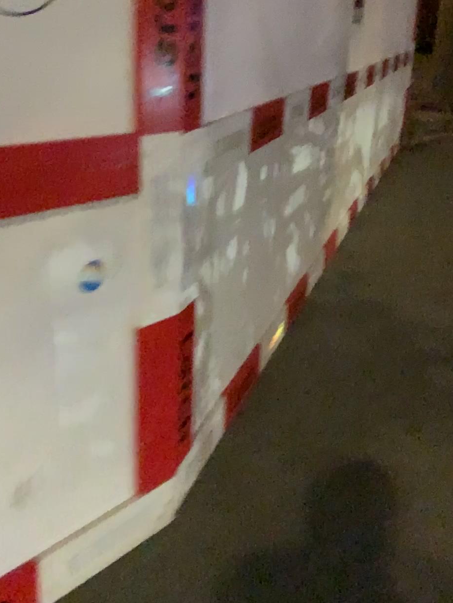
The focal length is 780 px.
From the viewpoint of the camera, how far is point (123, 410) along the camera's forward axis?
2078 millimetres

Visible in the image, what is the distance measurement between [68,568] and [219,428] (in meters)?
0.85

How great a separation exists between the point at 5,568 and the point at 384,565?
1.01 metres

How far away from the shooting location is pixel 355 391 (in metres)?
3.19

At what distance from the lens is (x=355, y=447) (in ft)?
9.09

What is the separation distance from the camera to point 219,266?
249 cm

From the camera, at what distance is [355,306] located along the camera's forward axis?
4115 mm

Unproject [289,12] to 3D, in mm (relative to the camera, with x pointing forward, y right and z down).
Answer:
(2900, 238, -1098)

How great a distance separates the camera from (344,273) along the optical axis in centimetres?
461

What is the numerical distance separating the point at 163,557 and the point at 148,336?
0.61 meters

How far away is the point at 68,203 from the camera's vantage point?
1.75m

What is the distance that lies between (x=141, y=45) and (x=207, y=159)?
1.62 ft

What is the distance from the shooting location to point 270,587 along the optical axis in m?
2.08

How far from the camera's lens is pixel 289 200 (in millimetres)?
3410

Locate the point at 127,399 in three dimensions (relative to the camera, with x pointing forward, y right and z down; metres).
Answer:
(2.08, -0.26, 0.26)

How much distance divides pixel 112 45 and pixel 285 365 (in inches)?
76.7

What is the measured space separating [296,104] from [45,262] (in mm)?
1793

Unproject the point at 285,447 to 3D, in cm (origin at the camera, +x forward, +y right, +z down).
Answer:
(276, 21, 51)
